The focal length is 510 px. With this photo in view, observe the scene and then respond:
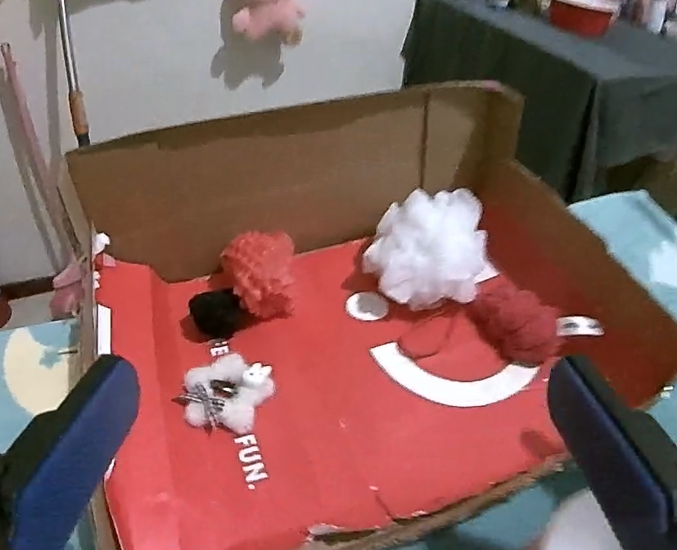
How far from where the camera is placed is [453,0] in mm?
1095

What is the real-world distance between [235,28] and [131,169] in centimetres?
85.3

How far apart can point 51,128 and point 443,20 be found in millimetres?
1043

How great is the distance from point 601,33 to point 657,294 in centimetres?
85.2

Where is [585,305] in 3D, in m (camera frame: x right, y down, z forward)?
(0.191, 0.028, 0.357)

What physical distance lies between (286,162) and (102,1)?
942mm

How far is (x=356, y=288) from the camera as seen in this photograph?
0.406 metres

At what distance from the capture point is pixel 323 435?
1.009ft

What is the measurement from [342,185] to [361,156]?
0.095 feet

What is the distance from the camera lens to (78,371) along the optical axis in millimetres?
341

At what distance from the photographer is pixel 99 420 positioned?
9.1 cm

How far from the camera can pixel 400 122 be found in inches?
15.20

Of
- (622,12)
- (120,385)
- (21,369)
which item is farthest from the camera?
(622,12)

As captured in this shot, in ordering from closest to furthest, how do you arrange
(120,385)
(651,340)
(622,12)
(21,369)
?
(120,385) < (651,340) < (21,369) < (622,12)

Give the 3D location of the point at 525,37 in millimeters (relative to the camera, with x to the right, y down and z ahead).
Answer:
(377, -467, 873)

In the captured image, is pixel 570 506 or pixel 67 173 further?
pixel 67 173

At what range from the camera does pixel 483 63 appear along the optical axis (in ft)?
3.320

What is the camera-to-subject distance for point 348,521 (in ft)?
0.859

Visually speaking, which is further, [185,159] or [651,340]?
[185,159]

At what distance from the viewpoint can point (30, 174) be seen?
115.8 cm

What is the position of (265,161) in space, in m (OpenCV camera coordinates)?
(-0.055, -0.085, 0.368)

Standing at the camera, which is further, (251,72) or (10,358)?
(251,72)

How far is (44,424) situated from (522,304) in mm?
329
